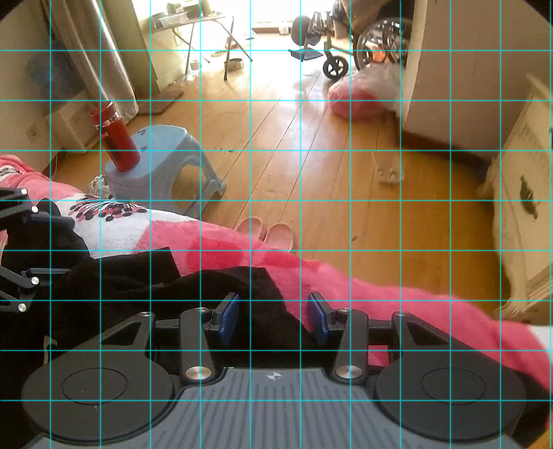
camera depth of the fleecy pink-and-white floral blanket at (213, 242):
19.7 cm
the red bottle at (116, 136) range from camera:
51.2 cm
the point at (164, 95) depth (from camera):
133.7 cm
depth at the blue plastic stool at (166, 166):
61.6 cm
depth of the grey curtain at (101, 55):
83.9 cm
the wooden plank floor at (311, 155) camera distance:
92.4 cm
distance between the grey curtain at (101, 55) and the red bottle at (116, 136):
91.5 cm
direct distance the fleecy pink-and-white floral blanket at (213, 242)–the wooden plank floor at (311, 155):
81.1 cm
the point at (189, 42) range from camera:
133.0 cm
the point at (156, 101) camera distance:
131.4 cm
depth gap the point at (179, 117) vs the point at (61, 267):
102.7 cm
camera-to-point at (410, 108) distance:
78.8 cm
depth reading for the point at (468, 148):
78.6 cm
